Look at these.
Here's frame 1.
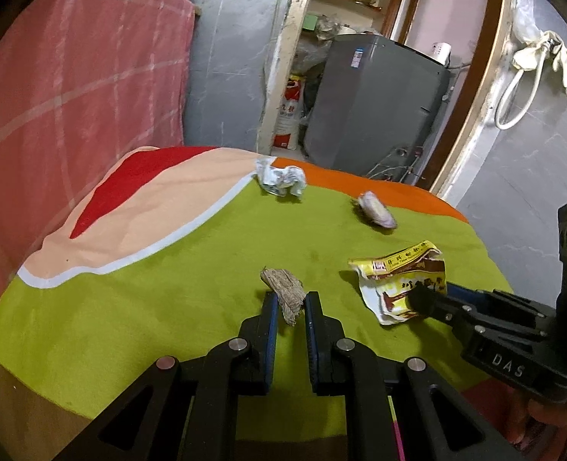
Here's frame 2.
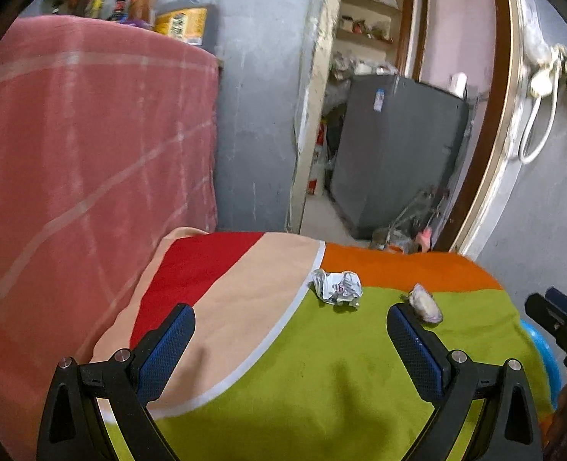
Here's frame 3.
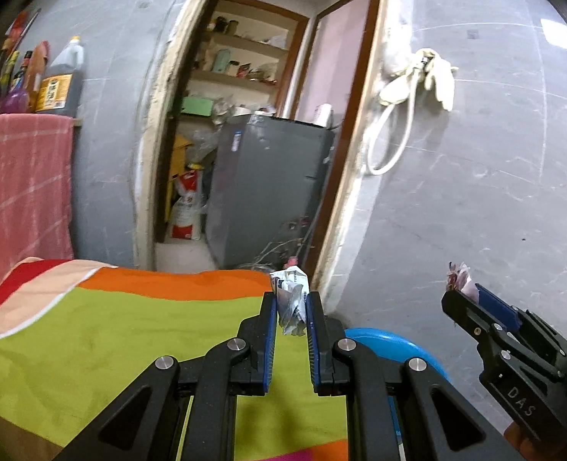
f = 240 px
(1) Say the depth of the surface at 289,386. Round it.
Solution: roughly 18 cm
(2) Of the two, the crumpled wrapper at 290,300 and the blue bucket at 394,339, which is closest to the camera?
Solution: the crumpled wrapper
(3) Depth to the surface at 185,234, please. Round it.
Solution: roughly 154 cm
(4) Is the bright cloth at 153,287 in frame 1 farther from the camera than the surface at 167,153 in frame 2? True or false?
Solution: false
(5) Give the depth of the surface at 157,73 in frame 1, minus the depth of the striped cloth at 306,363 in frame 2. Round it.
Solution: 12 cm
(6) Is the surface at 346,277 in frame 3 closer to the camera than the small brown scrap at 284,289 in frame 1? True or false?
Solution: false
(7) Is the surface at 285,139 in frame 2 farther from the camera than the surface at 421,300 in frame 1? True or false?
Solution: true
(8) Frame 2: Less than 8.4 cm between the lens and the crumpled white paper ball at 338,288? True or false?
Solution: false
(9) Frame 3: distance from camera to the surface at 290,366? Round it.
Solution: roughly 21 cm
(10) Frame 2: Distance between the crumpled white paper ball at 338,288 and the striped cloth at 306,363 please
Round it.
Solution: roughly 7 cm
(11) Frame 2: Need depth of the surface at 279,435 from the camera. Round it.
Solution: roughly 11 cm
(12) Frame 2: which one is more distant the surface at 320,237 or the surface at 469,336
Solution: the surface at 320,237
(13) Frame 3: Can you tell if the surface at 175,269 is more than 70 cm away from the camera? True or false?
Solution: true
